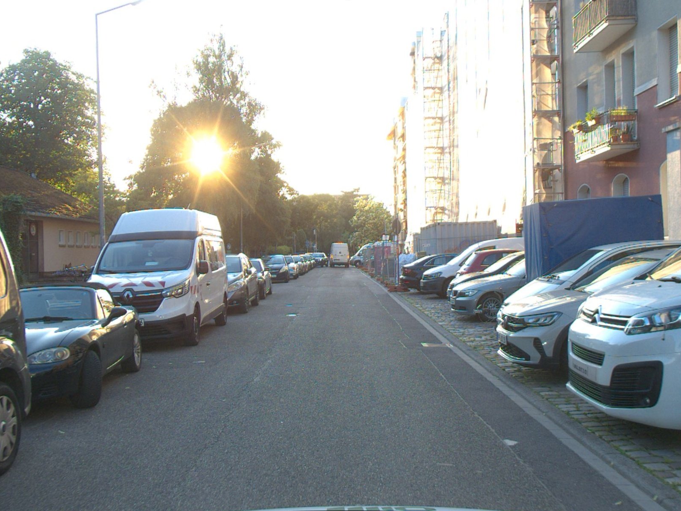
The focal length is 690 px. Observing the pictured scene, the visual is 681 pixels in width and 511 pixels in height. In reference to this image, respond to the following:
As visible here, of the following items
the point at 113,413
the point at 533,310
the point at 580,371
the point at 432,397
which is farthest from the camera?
the point at 533,310

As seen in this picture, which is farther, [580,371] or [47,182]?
[47,182]

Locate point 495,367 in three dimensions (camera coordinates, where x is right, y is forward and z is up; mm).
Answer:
(2162, 9607, -1487)

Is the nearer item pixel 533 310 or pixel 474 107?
pixel 533 310

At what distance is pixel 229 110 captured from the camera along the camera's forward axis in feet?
144

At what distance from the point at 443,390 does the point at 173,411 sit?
3.15m

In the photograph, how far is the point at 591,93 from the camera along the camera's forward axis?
2407 cm

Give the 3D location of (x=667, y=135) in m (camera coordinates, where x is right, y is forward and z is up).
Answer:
(8.68, 18.16, 3.03)

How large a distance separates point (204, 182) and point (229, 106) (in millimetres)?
4885

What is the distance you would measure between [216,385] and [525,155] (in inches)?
853

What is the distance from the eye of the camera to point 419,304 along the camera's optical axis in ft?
69.3

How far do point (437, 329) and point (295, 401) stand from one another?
7.91 metres

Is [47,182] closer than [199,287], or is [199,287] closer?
[199,287]

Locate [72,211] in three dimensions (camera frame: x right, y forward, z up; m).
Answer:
(-15.27, 39.28, 2.37)

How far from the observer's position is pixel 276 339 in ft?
41.9

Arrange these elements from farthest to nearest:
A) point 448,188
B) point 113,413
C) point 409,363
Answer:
point 448,188 → point 409,363 → point 113,413

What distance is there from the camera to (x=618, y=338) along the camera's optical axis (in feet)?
18.5

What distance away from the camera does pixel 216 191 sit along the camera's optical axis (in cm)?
4223

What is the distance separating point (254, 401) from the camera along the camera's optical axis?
23.8ft

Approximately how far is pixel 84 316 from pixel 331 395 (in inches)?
137

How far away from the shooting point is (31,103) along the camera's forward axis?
43.9 m

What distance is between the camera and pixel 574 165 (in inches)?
1020

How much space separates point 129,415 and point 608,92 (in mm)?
20493
